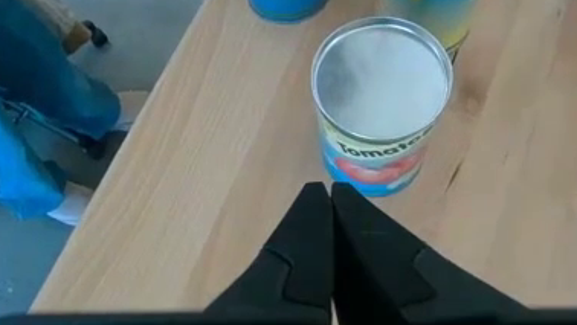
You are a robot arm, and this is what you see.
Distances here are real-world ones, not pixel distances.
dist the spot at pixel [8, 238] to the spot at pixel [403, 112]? 142.8 cm.
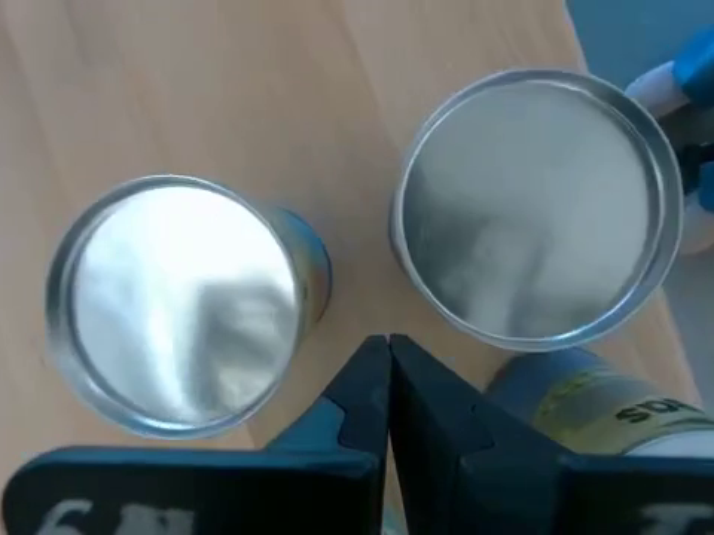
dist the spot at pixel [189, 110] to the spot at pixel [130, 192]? 10.7 cm.
